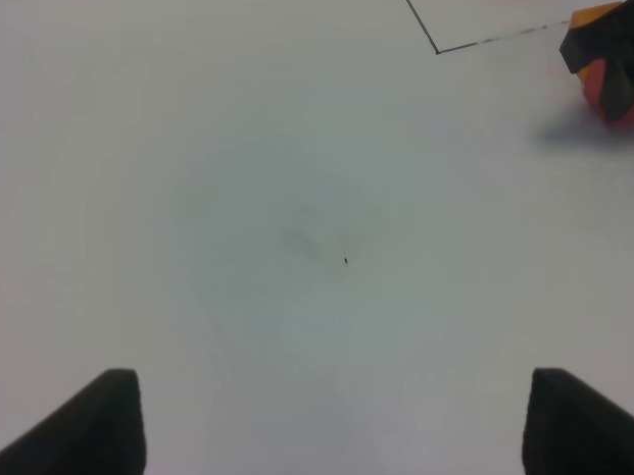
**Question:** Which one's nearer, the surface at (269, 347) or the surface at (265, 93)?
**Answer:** The surface at (269, 347).

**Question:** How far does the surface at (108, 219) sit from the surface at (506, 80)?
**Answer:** Approximately 32.9 cm.

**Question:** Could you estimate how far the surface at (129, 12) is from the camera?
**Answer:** Approximately 60.1 cm.

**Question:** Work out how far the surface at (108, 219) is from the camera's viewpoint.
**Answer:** Approximately 44.5 cm.

